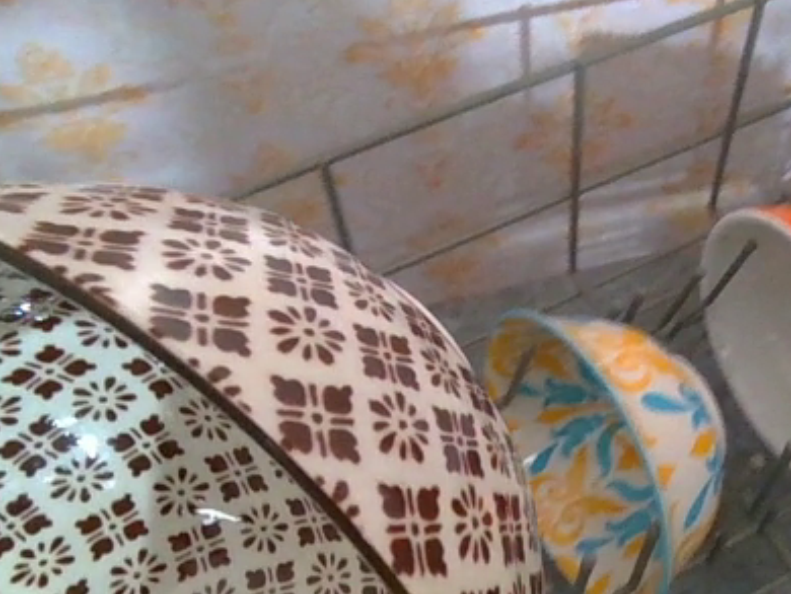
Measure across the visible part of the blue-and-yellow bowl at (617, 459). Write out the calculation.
Actual span ≈ 9.3 cm
Edge pixels: (573, 317), (669, 584)
Apparent span = √((669 - 573)² + (584 - 317)²) = 284 px
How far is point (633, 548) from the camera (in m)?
0.317
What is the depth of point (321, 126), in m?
0.353
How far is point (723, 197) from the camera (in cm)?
45.3
